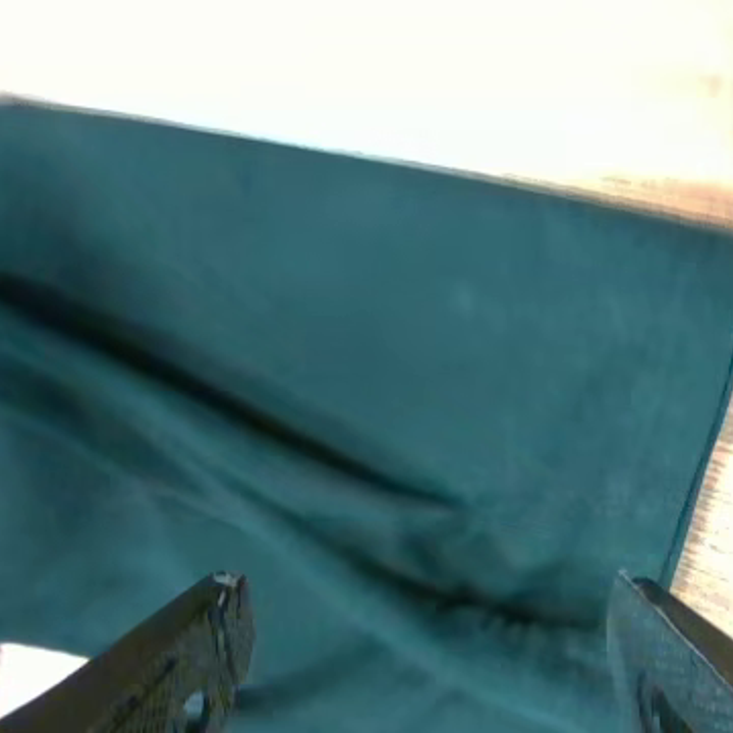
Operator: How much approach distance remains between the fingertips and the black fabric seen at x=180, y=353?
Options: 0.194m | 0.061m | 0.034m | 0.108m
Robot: 0.194m
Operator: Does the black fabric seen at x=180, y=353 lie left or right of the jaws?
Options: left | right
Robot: left
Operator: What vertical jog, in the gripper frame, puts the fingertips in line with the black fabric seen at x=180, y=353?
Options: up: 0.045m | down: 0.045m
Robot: down: 0.045m
